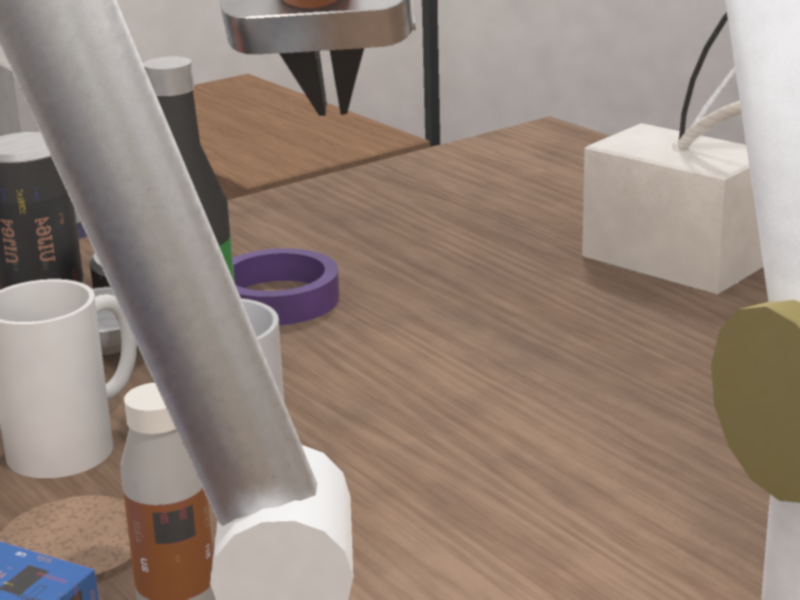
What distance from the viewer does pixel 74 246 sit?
1145 mm

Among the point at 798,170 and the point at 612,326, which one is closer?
the point at 798,170

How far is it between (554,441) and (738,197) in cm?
29.3

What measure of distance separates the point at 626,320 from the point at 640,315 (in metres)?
0.014

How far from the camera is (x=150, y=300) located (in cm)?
54.4

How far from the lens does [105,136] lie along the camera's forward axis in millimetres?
517

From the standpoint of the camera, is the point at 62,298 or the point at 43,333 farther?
the point at 62,298

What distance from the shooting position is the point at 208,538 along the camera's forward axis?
0.749m

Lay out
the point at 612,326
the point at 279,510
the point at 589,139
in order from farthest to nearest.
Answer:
the point at 589,139, the point at 612,326, the point at 279,510

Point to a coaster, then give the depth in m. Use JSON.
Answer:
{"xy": [76, 532], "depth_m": 0.829}

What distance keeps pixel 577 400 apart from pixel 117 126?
514 mm

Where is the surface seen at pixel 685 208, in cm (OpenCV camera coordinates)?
(21.8, -7.0, 110.7)

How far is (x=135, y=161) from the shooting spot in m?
0.524

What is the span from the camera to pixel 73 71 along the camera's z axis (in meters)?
0.507

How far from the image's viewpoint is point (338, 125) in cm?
300.2

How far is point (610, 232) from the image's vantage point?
45.79 inches

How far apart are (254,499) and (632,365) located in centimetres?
48.4

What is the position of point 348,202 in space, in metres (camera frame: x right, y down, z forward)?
(-0.047, -0.089, 1.331)
